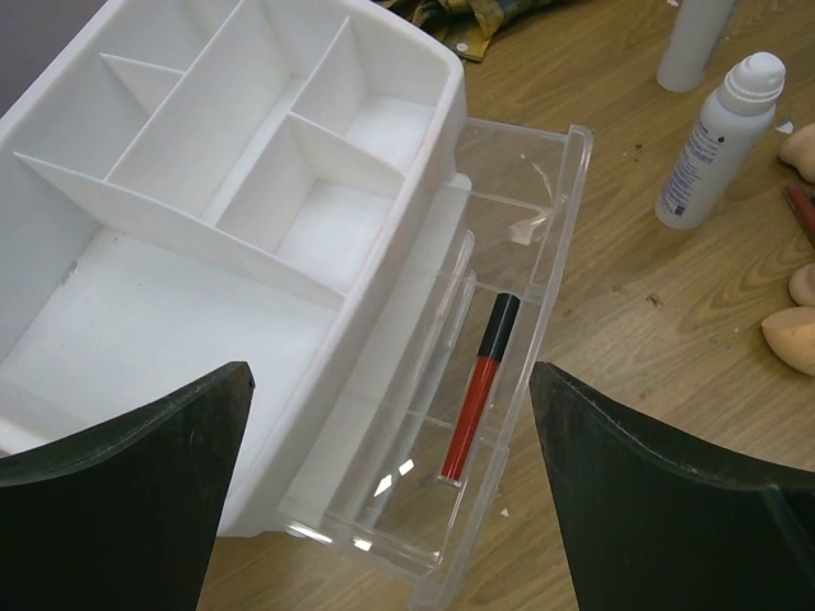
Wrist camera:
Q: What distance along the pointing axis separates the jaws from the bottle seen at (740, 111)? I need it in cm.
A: Approx. 22.4 cm
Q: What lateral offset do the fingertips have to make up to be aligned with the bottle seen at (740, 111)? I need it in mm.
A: Right: 221 mm
